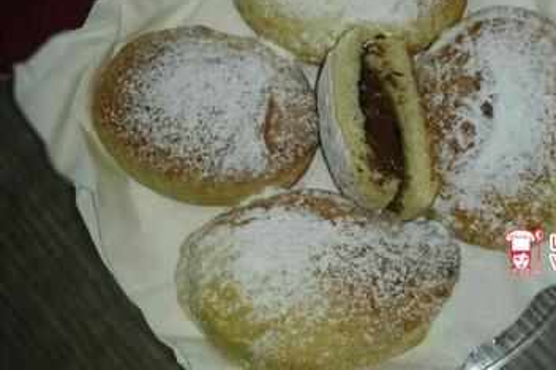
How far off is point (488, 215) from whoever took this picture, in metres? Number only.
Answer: 0.463
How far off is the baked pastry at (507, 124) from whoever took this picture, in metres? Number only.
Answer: 0.457
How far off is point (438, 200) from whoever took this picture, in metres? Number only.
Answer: 0.470
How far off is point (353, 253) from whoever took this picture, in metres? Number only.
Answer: 0.454
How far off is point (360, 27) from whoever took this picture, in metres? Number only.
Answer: 0.467
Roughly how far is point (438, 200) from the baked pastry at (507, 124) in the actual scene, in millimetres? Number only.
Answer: 41
